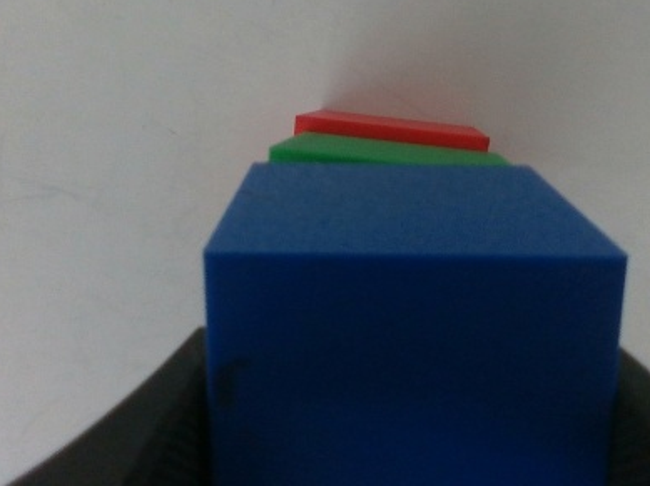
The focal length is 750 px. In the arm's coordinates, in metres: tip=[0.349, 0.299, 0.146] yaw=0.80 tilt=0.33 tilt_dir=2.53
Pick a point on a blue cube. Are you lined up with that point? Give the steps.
Blue cube: at (410, 321)
Going straight down, the gripper lands at: (391, 392)
Offset right in the image ≈ 0.002 m
Offset up in the image ≈ 0.018 m
Image right, in the arm's axes = (cos(yaw), sin(yaw)) = (cos(0.80), sin(0.80)) = (0.697, 0.717)
Image up, in the arm's axes = (-sin(yaw), cos(yaw)) = (-0.717, 0.697)
Move = offset right · image right + offset up · image up = 0.002 · (0.697, 0.717) + 0.018 · (-0.717, 0.697) = (-0.012, 0.014) m
New position = tip + move = (0.349, 0.299) + (-0.012, 0.014) = (0.337, 0.313) m
Length of the move = √((-0.012)² + 0.014²) = 0.018 m
Lined up (within 0.02 m)? 0.018 < 0.02, so yes
